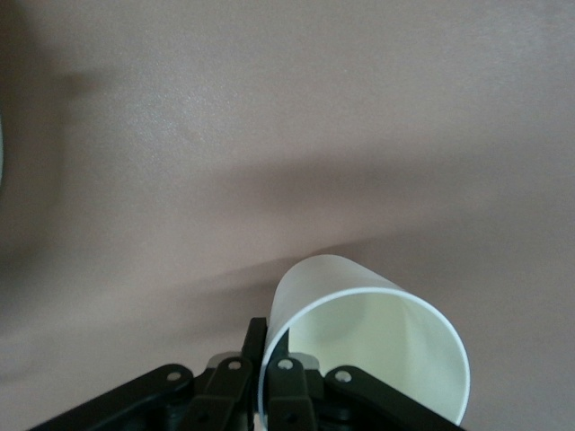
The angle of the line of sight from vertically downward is 10 deg.
